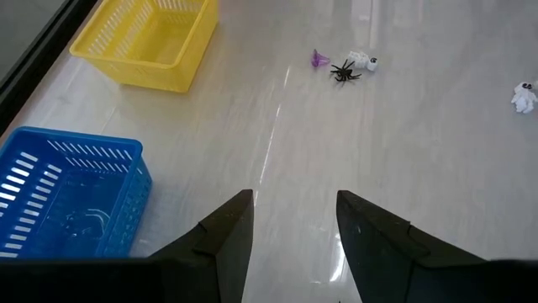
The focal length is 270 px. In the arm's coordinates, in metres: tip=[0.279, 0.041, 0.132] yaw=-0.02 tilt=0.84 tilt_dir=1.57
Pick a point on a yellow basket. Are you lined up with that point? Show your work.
Yellow basket: at (147, 42)
Where the gripper would land if lowered straight down: (288, 253)
Offset right in the image ≈ -0.170 m
Offset up in the image ≈ 0.250 m
Image right, in the arm's axes = (cos(yaw), sin(yaw)) = (cos(-0.02), sin(-0.02)) = (1.000, -0.020)
Image up, in the arm's axes = (-sin(yaw), cos(yaw)) = (0.020, 1.000)
Move = offset right * image right + offset up * image up = -0.170 * (1.000, -0.020) + 0.250 * (0.020, 1.000) = (-0.165, 0.253) m
New position = tip + move = (0.279, 0.041) + (-0.165, 0.253) = (0.114, 0.294) m
Distance to move = sqrt((-0.165)^2 + 0.253^2) = 0.302 m
Lined up (within 0.02 m)? 0.302 >= 0.02, so no
